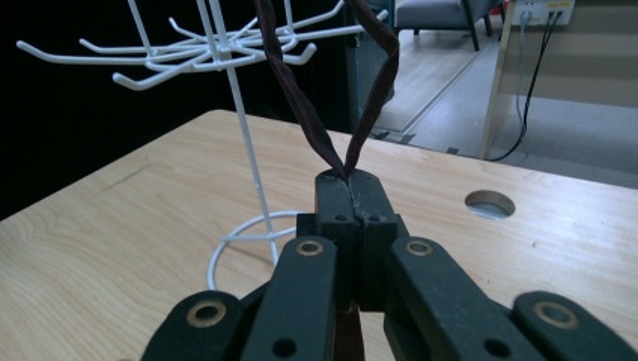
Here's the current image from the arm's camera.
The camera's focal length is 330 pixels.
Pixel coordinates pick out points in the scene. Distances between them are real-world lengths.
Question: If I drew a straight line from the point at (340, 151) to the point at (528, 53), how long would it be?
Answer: Estimated: 112.9 centimeters.

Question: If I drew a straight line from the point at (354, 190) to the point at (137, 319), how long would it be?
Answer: Estimated: 27.6 centimeters.

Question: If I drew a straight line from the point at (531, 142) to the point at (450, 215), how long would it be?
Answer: Estimated: 163.2 centimeters.

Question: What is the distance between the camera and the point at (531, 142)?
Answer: Maybe 165.1 centimeters.

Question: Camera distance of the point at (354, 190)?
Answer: The point at (354, 190) sits about 10.2 centimeters away.

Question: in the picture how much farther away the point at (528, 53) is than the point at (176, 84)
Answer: About 19.3 centimeters further away.

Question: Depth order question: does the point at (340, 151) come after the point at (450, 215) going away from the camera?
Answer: yes

